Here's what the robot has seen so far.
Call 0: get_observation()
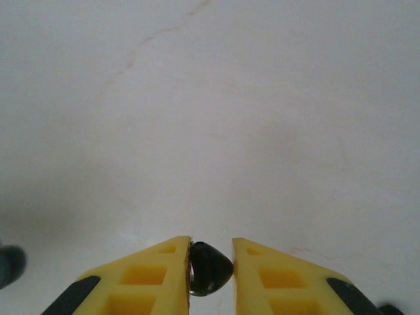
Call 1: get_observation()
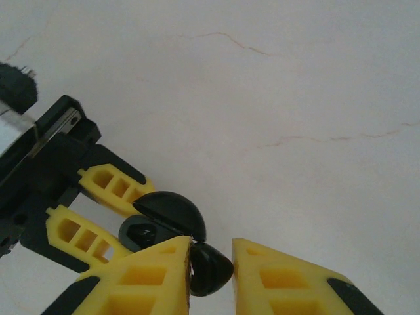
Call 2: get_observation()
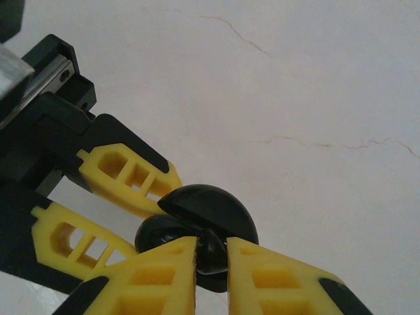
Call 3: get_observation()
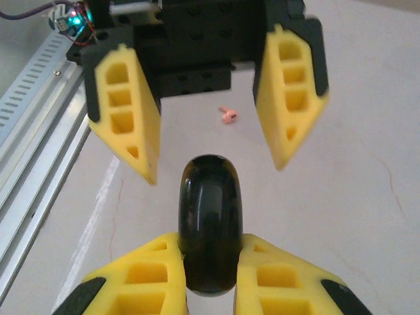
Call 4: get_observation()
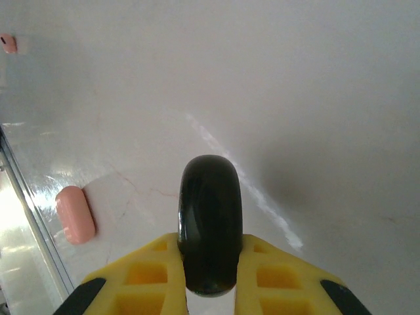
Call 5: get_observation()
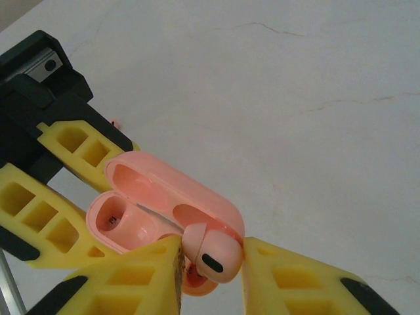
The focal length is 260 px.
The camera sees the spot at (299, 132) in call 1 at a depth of 25.7 cm.
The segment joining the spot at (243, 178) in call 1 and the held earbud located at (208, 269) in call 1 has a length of 16.4 cm.
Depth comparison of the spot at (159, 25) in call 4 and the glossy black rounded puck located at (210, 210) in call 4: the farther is the spot at (159, 25) in call 4.
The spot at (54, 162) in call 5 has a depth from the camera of 12.9 cm.
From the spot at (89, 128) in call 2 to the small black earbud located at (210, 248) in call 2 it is 6.6 cm.
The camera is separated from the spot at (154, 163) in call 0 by 17.9 cm.
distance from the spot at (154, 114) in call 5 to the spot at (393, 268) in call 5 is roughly 27.6 cm
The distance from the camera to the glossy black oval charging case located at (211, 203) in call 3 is 7.7 cm.
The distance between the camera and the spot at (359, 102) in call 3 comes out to 41.1 cm.
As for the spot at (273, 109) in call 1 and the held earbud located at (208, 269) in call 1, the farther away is the spot at (273, 109) in call 1.
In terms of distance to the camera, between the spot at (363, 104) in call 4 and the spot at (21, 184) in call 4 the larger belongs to the spot at (21, 184) in call 4.
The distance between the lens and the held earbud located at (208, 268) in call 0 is 9.2 cm.
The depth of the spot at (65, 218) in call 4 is 26.0 cm.
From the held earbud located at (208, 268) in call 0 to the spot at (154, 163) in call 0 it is 10.1 cm.
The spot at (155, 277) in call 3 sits 7.0 cm from the camera.
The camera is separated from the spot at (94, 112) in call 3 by 11.8 cm.
